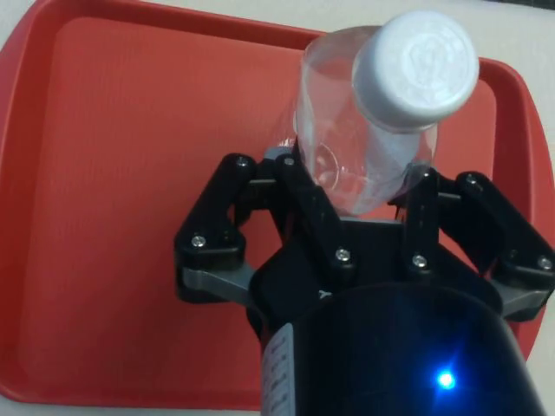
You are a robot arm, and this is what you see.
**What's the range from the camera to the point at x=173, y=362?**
About 35.3 centimeters.

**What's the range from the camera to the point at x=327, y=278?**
About 15.0 centimeters.

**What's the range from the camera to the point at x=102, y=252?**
About 35.0 centimeters.

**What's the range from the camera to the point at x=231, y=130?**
About 37.0 centimeters.

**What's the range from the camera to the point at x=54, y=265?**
About 34.4 centimeters.

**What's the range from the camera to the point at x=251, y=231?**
About 36.7 centimeters.

